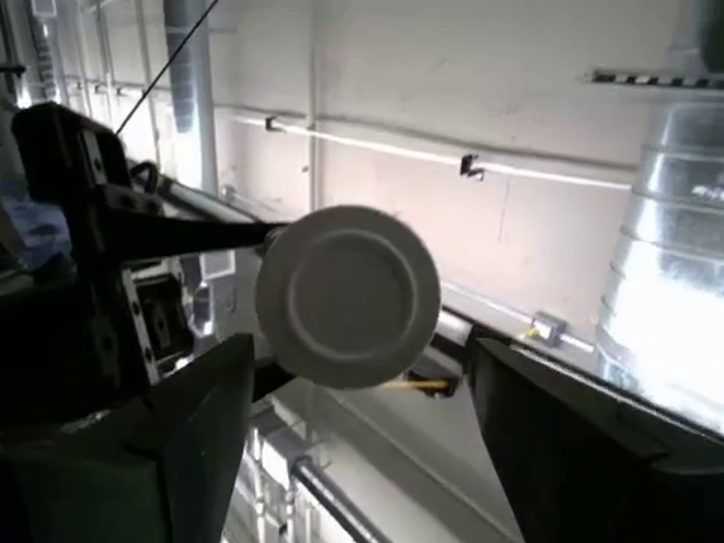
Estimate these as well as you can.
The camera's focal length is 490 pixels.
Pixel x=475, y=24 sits 203 cm from the camera.
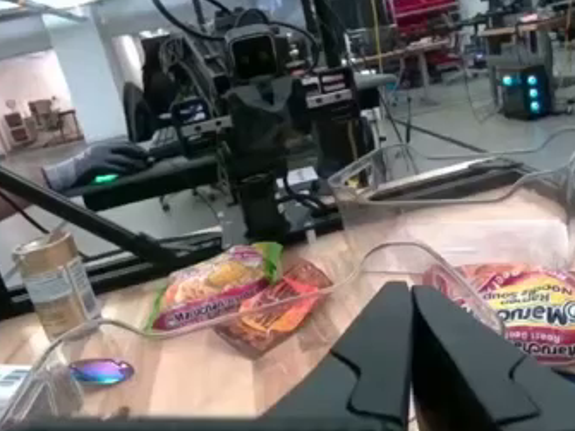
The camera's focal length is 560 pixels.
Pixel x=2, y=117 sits 469 cm from the camera.
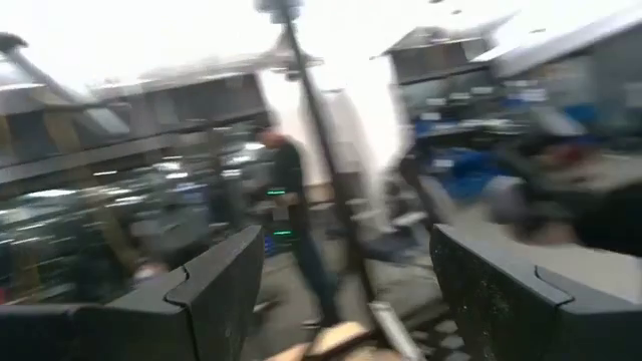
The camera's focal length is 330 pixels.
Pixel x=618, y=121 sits 363 cm from the camera.
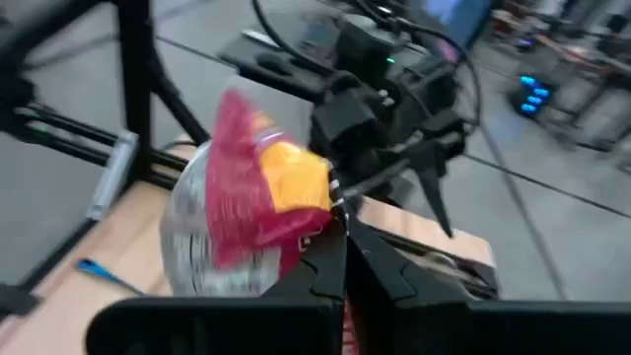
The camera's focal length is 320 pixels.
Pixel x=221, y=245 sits 11 cm from the camera.
